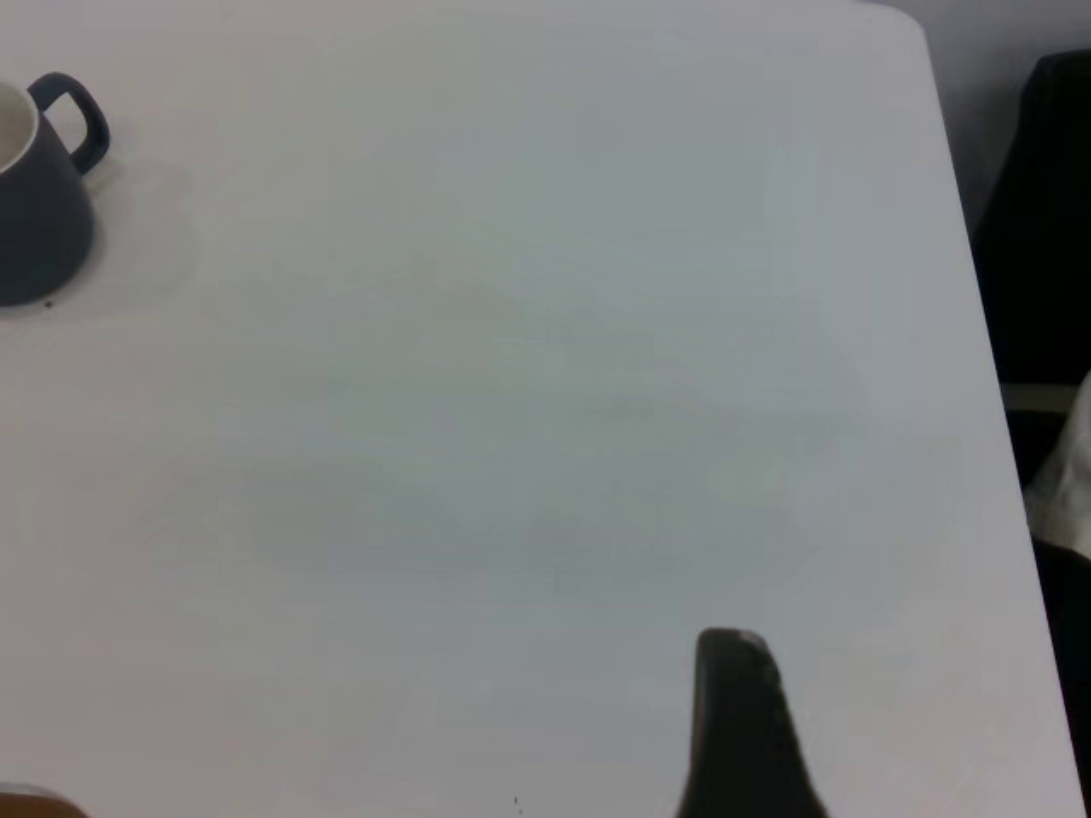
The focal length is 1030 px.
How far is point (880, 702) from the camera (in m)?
0.472
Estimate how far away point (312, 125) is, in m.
0.624
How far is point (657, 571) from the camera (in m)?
0.496
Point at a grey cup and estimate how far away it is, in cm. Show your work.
Position in the image: (34, 213)
Endpoints: (55, 72), (55, 290)
Apparent size = 290 − 72 = 218 px
Real size ≈ 11.0 cm
Distance from the camera = focal length × real size / apparent size = 1030 × 11.0 / 218 = 52.0 cm
